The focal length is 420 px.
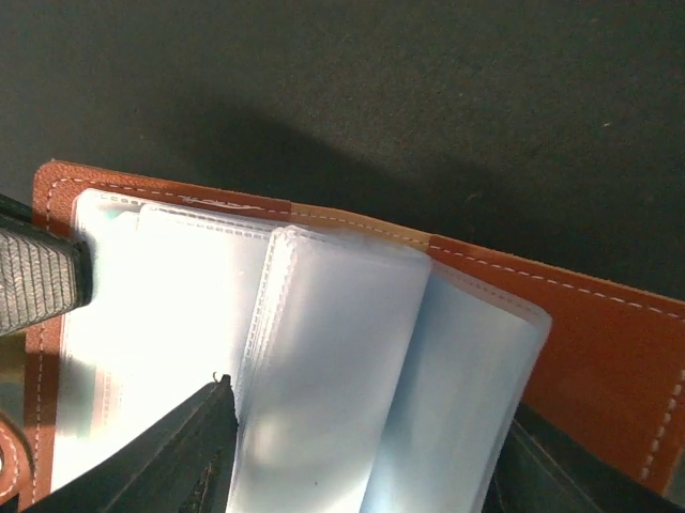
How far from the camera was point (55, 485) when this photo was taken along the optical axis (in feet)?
0.347

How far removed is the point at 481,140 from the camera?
112 mm

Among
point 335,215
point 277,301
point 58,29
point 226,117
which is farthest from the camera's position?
point 58,29

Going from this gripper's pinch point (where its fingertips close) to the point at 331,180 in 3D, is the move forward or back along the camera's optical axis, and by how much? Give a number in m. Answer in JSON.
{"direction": "forward", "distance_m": 0.032}

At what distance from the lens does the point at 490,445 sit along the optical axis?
7.1 cm

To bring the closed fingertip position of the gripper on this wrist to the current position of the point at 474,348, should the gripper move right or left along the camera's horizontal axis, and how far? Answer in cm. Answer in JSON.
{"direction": "right", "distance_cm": 2.1}

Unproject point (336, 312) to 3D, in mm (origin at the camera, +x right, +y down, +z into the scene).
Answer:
(0, 10, 79)

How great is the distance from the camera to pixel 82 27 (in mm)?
160

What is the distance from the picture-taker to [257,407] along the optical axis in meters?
0.083

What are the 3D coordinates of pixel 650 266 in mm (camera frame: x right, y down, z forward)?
(75, 2, 100)

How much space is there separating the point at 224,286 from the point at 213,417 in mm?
27

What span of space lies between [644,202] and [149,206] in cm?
11.6

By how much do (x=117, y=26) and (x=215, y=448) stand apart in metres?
0.155

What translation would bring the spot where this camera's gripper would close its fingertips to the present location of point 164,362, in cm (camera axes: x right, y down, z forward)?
(-4.3, -0.9, 0.1)

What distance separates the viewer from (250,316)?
9.2cm

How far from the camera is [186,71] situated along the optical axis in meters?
0.144

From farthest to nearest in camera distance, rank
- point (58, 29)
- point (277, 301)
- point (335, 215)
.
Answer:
point (58, 29) > point (335, 215) > point (277, 301)

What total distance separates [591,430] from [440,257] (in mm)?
50

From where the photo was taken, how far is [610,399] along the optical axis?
8.9 cm

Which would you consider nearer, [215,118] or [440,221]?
[440,221]

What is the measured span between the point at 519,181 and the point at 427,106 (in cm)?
3.3

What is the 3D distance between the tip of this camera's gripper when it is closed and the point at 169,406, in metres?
0.042

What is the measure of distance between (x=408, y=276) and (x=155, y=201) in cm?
5.9

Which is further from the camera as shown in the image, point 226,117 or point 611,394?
point 226,117

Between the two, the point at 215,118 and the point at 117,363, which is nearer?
the point at 117,363

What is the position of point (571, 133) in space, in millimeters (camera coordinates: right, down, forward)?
(59, -32, 105)

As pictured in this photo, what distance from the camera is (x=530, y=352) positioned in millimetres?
67
